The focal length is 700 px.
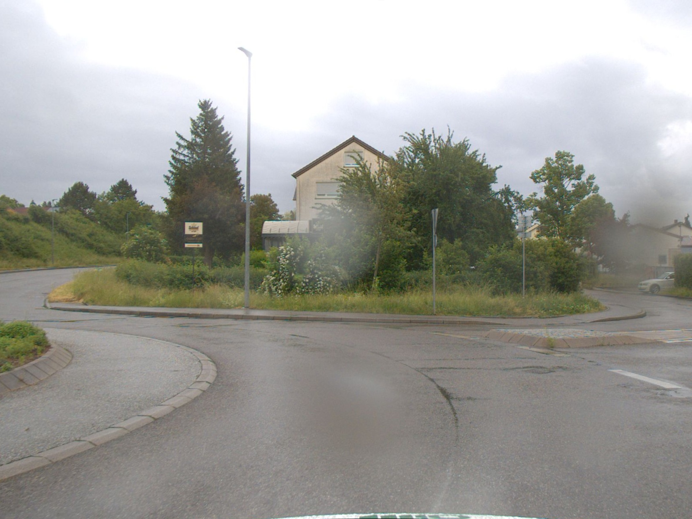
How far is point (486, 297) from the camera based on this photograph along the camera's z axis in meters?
24.9

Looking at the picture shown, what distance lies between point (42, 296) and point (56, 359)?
1152 inches

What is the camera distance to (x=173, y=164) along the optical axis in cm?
7990

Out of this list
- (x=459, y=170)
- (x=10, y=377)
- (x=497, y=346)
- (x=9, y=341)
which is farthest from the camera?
(x=459, y=170)

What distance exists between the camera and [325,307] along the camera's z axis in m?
22.4

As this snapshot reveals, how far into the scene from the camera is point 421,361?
10.5 metres

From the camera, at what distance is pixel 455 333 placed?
50.8 feet

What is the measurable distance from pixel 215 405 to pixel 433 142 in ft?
93.0

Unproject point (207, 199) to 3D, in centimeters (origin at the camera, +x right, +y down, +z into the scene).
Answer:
(-1044, -435, 5329)

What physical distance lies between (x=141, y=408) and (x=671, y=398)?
593cm

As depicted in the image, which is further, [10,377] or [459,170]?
[459,170]

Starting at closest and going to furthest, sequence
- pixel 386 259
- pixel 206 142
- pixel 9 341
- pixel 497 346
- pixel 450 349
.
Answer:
pixel 9 341
pixel 450 349
pixel 497 346
pixel 386 259
pixel 206 142

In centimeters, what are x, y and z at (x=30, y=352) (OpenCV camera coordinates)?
(-422, 118, 956)

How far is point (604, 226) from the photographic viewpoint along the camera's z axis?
61.7 metres

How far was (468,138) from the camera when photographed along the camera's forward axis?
37.1m

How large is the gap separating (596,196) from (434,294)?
48.6 metres

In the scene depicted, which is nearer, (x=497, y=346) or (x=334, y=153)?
(x=497, y=346)

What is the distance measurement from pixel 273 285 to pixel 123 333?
12.1 metres

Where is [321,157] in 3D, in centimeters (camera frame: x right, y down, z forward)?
(-227, -889, 6419)

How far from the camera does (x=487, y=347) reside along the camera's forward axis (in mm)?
12610

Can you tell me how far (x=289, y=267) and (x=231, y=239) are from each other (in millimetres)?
29339

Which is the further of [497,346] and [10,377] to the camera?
[497,346]

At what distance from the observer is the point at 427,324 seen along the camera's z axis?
18.4 m
